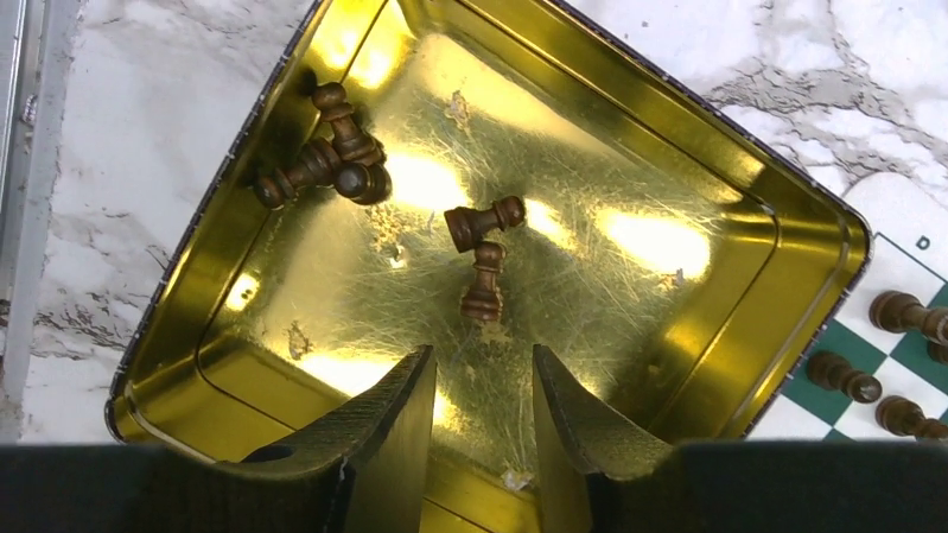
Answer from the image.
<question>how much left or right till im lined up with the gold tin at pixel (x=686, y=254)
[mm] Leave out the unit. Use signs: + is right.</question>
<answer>+76</answer>
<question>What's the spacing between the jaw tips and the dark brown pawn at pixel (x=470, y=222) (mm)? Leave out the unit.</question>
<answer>52</answer>
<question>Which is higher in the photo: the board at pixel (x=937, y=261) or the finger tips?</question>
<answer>the board at pixel (x=937, y=261)</answer>
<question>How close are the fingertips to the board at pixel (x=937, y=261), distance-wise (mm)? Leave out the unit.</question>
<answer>191</answer>
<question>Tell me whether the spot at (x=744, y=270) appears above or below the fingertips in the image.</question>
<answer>above</answer>
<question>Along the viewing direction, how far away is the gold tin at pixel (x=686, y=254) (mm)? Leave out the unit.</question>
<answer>197</answer>
